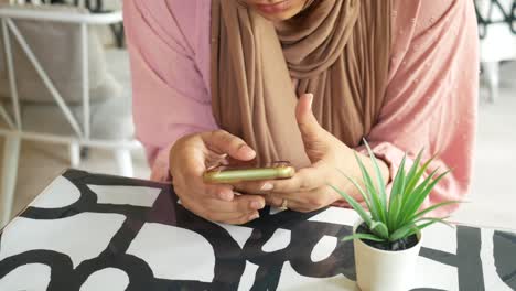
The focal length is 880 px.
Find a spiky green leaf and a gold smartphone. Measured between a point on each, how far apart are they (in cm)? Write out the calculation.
Spiky green leaf: at (378, 176), depth ≈ 125.5 cm
Gold smartphone: at (248, 173), depth ≈ 127.1 cm
Difference in the image plane ≈ 18.5 cm
Depth difference = 127.1 − 125.5 = 1.6 cm
Distance = √(difference in the image plane² + depth difference²) = √(18.5² + 1.6²) = 18.6 cm
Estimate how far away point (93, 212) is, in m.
1.408
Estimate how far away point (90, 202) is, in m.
1.432
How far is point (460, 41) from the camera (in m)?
1.540
